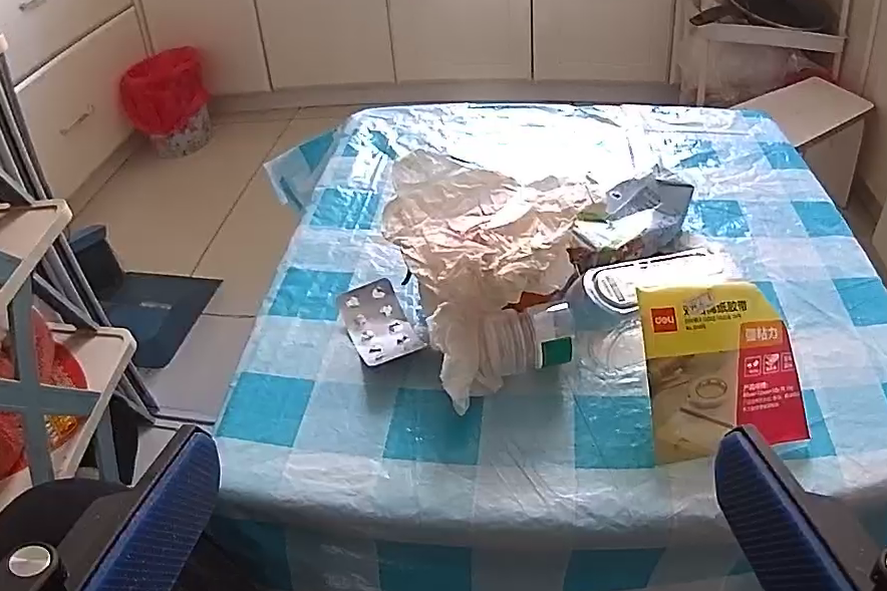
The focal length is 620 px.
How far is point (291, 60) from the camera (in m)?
1.63
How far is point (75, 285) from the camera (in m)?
0.73
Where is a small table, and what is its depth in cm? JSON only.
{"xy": [368, 460], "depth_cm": 34.8}
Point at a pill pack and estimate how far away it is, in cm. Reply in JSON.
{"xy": [380, 324], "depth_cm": 44.1}
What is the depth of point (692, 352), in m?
0.34
